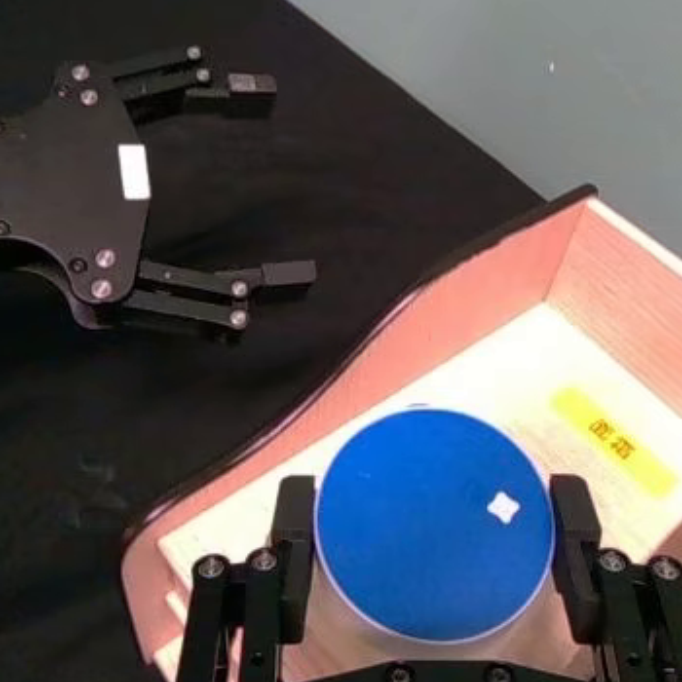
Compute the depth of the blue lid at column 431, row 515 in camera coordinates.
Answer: ~15.8 centimetres
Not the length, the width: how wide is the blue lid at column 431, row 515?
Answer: ~4.8 centimetres
